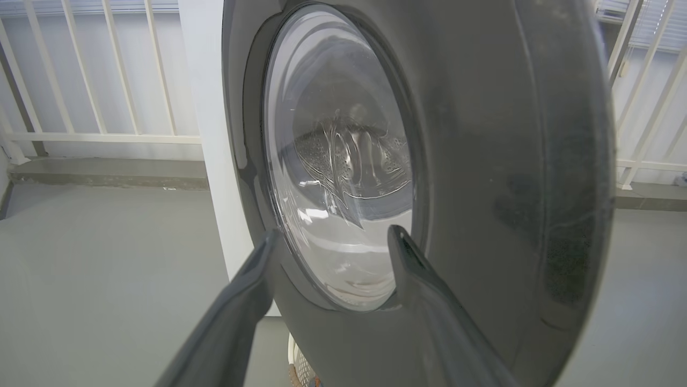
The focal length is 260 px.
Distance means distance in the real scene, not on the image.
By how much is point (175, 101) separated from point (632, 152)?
2.309 m

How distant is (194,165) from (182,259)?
688 millimetres

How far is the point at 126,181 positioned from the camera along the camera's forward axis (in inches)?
49.03

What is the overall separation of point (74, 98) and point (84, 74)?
14.5 cm

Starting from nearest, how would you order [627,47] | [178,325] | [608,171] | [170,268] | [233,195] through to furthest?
[608,171] < [233,195] < [178,325] < [170,268] < [627,47]

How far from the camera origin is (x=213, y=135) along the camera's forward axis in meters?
0.449

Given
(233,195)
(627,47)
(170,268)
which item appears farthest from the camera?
(627,47)

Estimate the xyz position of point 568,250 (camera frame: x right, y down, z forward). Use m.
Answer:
(0.066, 0.018, 0.075)

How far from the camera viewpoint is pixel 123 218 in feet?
3.360

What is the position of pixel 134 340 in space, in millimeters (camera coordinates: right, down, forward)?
(-461, 339, 575)

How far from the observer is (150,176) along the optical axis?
1239 mm

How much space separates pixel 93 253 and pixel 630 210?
7.540 feet

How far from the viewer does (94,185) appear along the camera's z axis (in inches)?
49.78

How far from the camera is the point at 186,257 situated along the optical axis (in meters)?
0.835

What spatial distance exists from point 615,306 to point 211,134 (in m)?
1.126

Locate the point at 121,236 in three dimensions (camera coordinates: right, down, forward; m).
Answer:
(-0.774, 0.169, 0.915)

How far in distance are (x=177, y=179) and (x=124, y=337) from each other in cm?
81.1

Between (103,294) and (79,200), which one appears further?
(79,200)

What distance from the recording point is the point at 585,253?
0.236 feet

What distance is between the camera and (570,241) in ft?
0.244

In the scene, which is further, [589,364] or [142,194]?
[142,194]

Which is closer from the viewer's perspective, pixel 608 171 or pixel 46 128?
pixel 608 171

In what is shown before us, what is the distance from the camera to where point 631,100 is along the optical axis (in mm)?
1196
